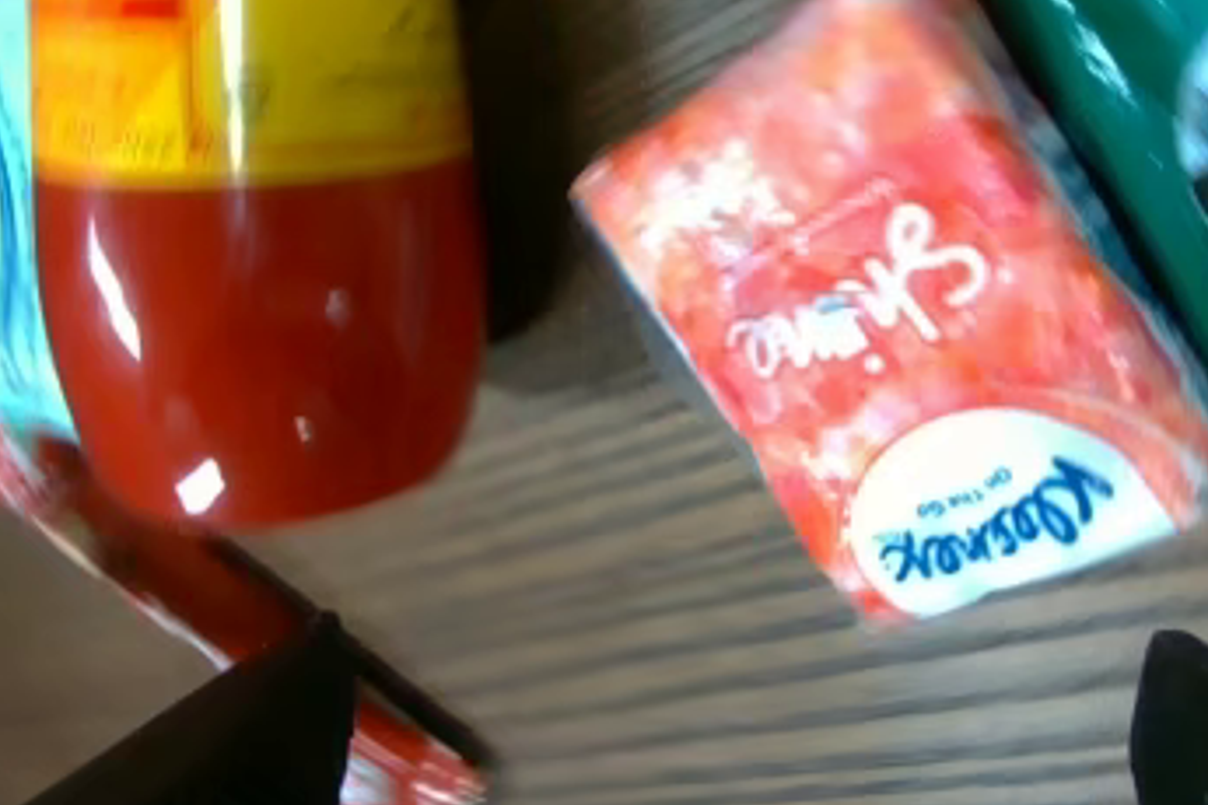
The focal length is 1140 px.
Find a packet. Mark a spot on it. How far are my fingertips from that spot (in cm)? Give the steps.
Where the fingertips would meet: pixel (739, 683), depth ~ 9.5 cm
Packet: pixel (950, 379), depth ~ 13.1 cm
Ahead = object depth - fingertip depth = 13.1 - 9.5 = 3.6 cm
Right of the fingertips ~ 2.4 cm
Down from the fingertips ~ -2.2 cm
Distance = sqrt(ahead**2 + right**2 + down**2) = sqrt(3.6**2 + 2.4**2 + (-2.2)**2) = 4.9 cm
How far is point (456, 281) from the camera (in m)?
0.161
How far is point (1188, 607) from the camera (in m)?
0.157
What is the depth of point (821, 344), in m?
0.138
